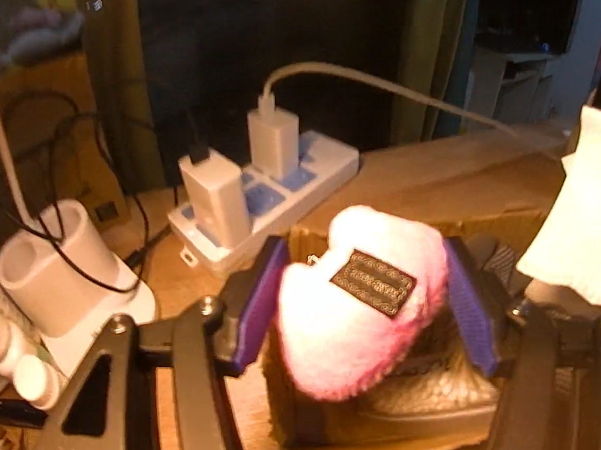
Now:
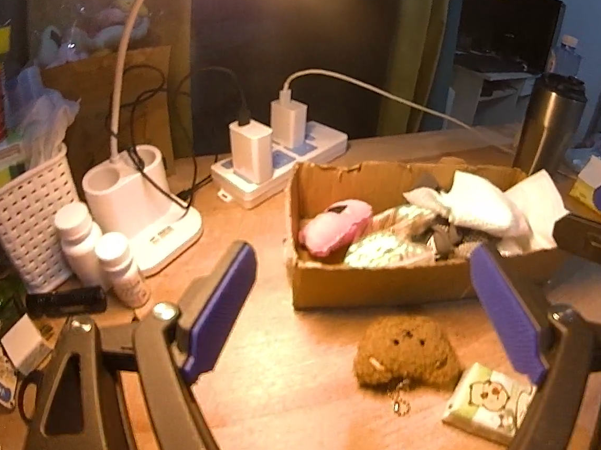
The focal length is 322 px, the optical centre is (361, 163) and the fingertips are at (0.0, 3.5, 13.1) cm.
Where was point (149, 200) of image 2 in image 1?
[78, 286]
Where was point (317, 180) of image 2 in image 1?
[314, 251]
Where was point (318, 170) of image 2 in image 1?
[314, 240]
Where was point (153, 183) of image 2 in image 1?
[76, 266]
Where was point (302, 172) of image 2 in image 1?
[291, 243]
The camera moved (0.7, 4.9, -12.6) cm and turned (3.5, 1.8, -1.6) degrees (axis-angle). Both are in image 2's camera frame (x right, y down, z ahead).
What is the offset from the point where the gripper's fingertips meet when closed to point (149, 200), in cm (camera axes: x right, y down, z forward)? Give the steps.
Same point in image 1: (78, 286)
Lens distortion: too large to triangulate
Depth ~ 25.8 cm
Right of the camera ~ -20.2 cm
Down from the camera ~ 3.6 cm
Offset = (right, down, depth) - fingertips = (-20.2, 3.6, 25.8) - (0.0, 3.5, 13.1) = (-20.2, 0.1, 12.7) cm
Would the fingertips close on that exact spot? no
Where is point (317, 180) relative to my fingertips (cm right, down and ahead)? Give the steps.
Same point in image 1: (314, 251)
Lens distortion: small
With the camera's turn undone = (314, 251) rotated by (-3.5, -1.8, 1.6) degrees = (300, 272)
Parallax in y = 272 - 180 = 92 px
Pixels from centre = 272 - 163 = 109 px
Depth = (focal length * move down - pixels from centre * move ahead) / parallax = (322 * 4.9 - 109 * (-12.6)) / 92 = (1577.8 - (-1373.4)) / 92 = 2951.2 / 92 = 32.1 cm
Right of the camera = (x - centre x) * depth / focal length = (317 - 361) * 32.1 / 322 = -4.4 cm
Down from the camera = (y - centre y) * depth / focal length = (180 - 163) * 32.1 / 322 = 1.7 cm
Offset = (right, down, depth) - fingertips = (-4.4, 1.7, 32.1) - (0.0, 3.5, 13.1) = (-4.4, -1.8, 19.0) cm
Would the fingertips close on that exact spot? no
